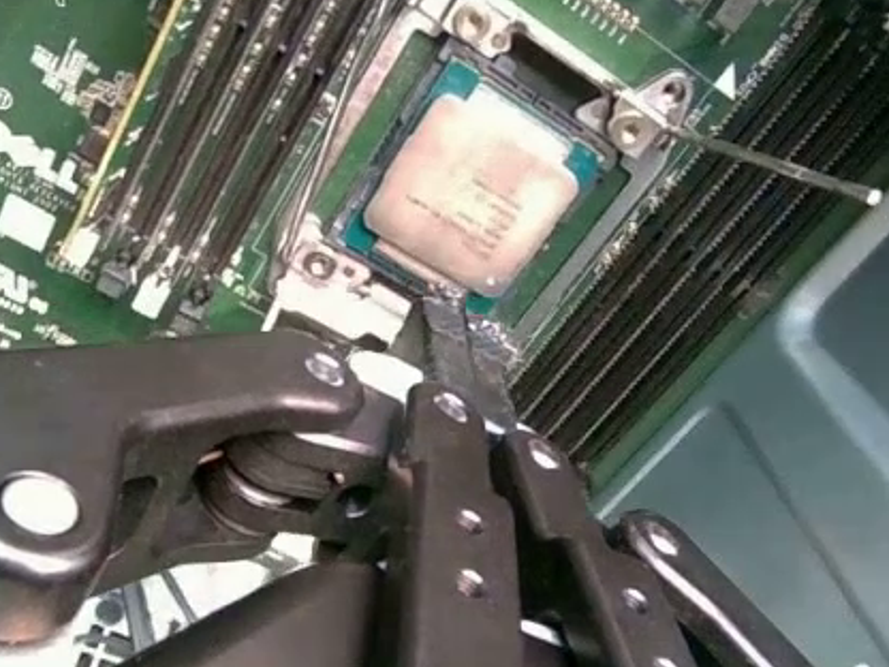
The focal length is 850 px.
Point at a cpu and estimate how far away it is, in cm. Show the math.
Location: (475, 195)
Endpoints: (422, 263), (527, 112)
Apparent size = sqrt((527 - 422)^2 + (263 - 112)^2) = 184 px
True size ≈ 4.4 cm
Depth = focal length * true size / apparent size = 850 * 4.4 / 184 = 20.3 cm
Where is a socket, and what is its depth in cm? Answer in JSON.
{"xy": [396, 140], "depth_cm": 20.8}
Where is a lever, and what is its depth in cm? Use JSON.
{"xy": [796, 172], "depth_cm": 15.9}
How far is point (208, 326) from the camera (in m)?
0.238
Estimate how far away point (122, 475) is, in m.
0.079
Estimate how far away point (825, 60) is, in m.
0.199
